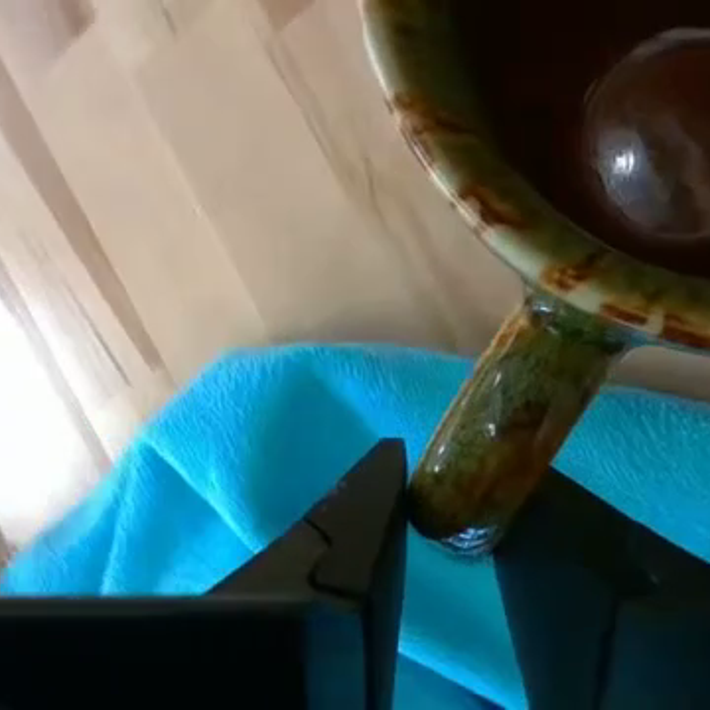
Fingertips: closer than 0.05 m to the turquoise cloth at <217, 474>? Nope
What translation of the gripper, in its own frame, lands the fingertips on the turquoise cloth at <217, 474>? Left: 0.061 m; down: 0.036 m; forward: 0.061 m
